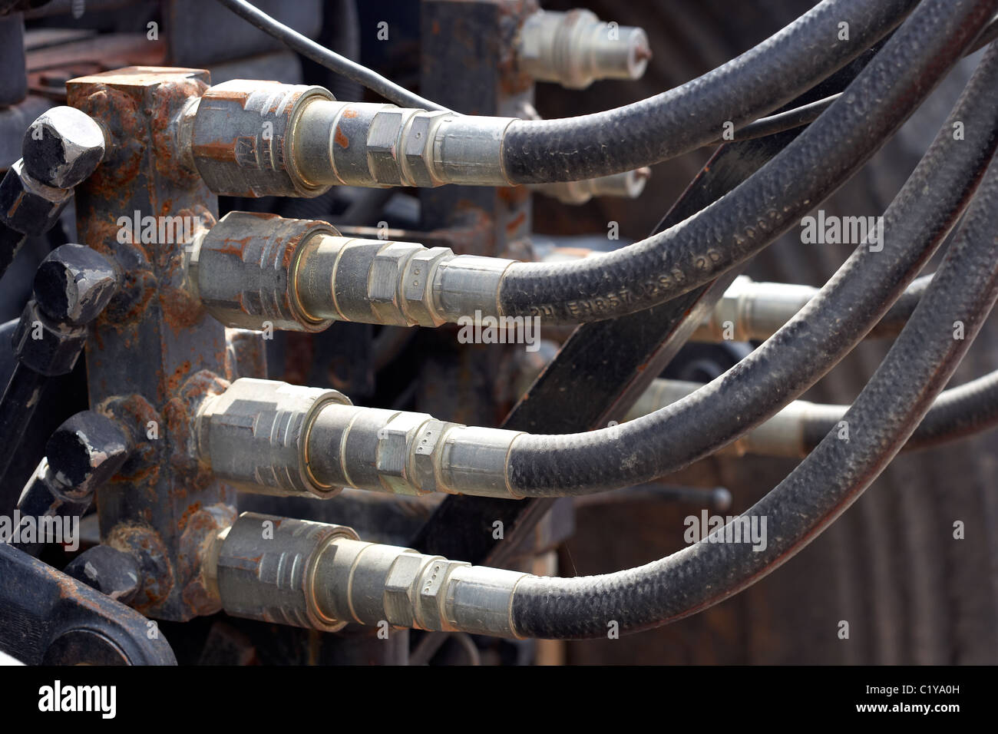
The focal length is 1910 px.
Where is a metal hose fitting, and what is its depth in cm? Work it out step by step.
Pixel: (342, 444)
Edges: (196, 428), (504, 464)
Apparent span = √((504 − 196)² + (464 − 428)²) = 310 px
Real span ≈ 13.7 cm
Depth = focal length × real span / apparent span = 1910 × 13.7 / 310 = 84.4 cm
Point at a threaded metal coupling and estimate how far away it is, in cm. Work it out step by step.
Pixel: (332, 278)
Edges: (188, 266), (496, 289)
Apparent span = √((496 − 188)² + (289 − 266)²) = 309 px
Real span ≈ 13.5 cm
Depth = focal length × real span / apparent span = 1910 × 13.5 / 309 = 83.4 cm
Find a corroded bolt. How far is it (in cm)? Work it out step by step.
Pixel: (62, 147)
Edges: (29, 173), (94, 121)
Apparent span = √((94 − 29)² + (173 − 121)²) = 83 px
Real span ≈ 3.5 cm
Depth = focal length × real span / apparent span = 1910 × 3.5 / 83 = 80.5 cm
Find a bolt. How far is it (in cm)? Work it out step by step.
Pixel: (86, 451)
Edges: (59, 482), (113, 421)
Apparent span = √((113 − 59)² + (482 − 421)²) = 81 px
Real span ≈ 3.6 cm
Depth = focal length × real span / apparent span = 1910 × 3.6 / 81 = 84.9 cm
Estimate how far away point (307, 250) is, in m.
0.838
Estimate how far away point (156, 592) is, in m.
0.865
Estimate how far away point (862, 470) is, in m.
0.764
